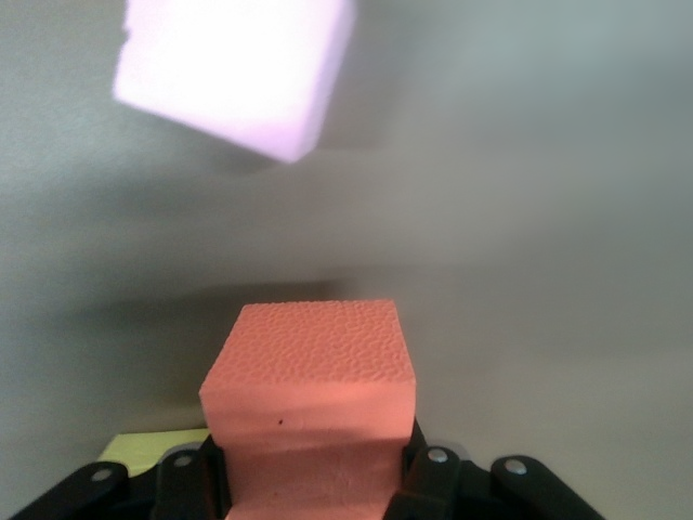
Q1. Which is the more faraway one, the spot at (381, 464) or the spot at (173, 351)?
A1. The spot at (173, 351) is farther.

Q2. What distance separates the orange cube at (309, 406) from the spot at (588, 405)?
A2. They're about 20.0cm apart.

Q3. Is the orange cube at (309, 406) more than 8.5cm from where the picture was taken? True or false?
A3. True

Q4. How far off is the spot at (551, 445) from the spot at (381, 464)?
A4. Straight line: 17.9cm.

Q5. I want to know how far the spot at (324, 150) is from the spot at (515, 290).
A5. Approximately 12.1cm.

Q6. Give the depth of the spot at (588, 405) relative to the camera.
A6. Looks like 24.0cm.

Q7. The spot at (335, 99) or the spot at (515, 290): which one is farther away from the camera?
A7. The spot at (515, 290), it's more distant.

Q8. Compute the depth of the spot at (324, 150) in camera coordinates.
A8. 19.5cm from the camera.

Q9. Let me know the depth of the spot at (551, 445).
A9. It's 25.0cm away.

